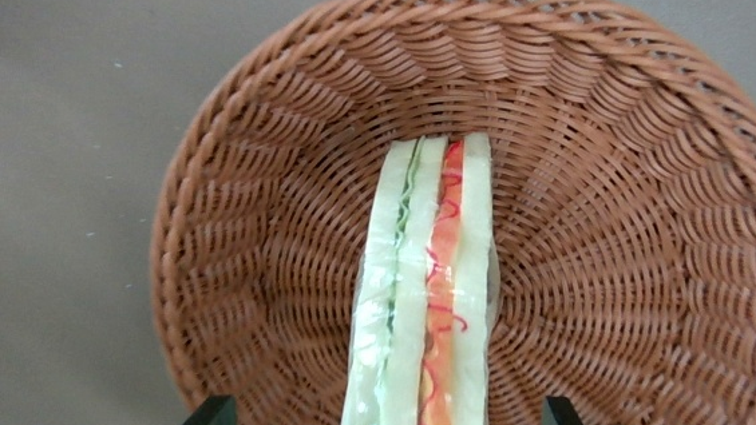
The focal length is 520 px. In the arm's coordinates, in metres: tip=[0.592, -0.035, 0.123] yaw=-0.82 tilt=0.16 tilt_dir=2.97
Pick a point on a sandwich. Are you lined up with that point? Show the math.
Sandwich: pixel (416, 338)
Where the gripper would land: (398, 387)
Gap right in the picture ~ 0.005 m
Gap up in the picture ~ 0.013 m
Picture right, in the arm's axes = (cos(yaw), sin(yaw)) = (cos(-0.82), sin(-0.82)) = (0.682, -0.731)
Picture up, in the arm's axes = (-sin(yaw), cos(yaw)) = (0.731, 0.682)
Move = gap right * picture right + gap up * picture up = 0.005 * (0.682, -0.731) + 0.013 * (0.731, 0.682) = (0.013, 0.005) m
Target = tip + move = (0.592, -0.035) + (0.013, 0.005) = (0.605, -0.030) m
Distance to move = sqrt(0.013**2 + 0.005**2) = 0.014 m
Lined up (within 0.02 m)? 0.014 < 0.02, so yes
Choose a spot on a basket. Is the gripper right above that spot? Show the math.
Basket: pixel (642, 217)
Where the gripper would land: (398, 387)
Gap right in the picture ~ 0.102 m
Gap up in the picture ~ 0.037 m
Picture right, in the arm's axes = (cos(yaw), sin(yaw)) = (cos(-0.82), sin(-0.82)) = (0.682, -0.731)
Picture up, in the arm's axes = (-sin(yaw), cos(yaw)) = (0.731, 0.682)
Move = gap right * picture right + gap up * picture up = 0.102 * (0.682, -0.731) + 0.037 * (0.731, 0.682) = (0.097, -0.049) m
Target = tip + move = (0.592, -0.035) + (0.097, -0.049) = (0.689, -0.084) m
Distance to move = sqrt(0.097**2 + (-0.049)**2) = 0.109 m
Lined up (within 0.02 m)? 0.109 >= 0.02, so no
